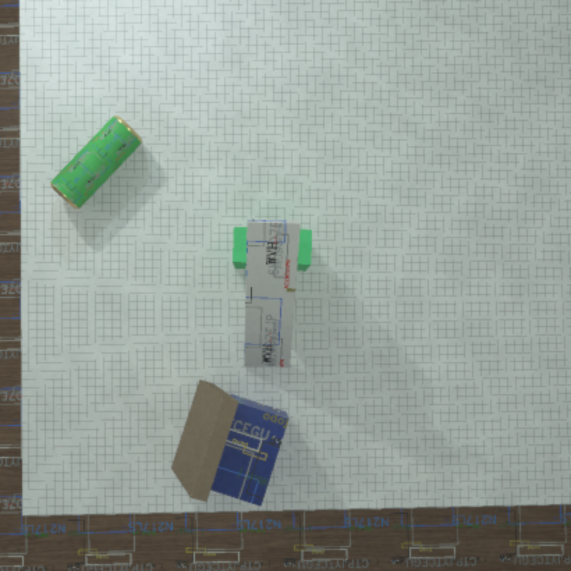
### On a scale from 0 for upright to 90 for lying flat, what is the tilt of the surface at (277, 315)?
47 deg.

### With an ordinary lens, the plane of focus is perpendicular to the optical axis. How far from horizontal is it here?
4 deg.

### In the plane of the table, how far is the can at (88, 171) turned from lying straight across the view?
47 deg.

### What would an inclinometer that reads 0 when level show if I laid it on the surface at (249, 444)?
0 deg.

